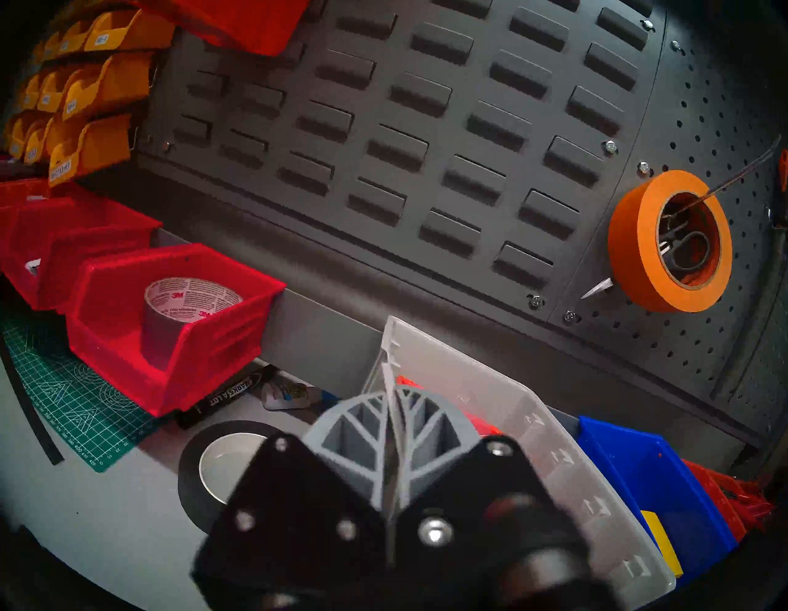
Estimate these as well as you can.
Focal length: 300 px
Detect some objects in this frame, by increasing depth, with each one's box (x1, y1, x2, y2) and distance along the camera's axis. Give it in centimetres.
black tape roll: [178, 420, 282, 534], 18.9 cm
red plastic bin: [66, 244, 285, 416], 19.1 cm
orange tape roll: [608, 170, 733, 312], 19.4 cm
gray duct tape roll: [141, 277, 243, 370], 22.5 cm

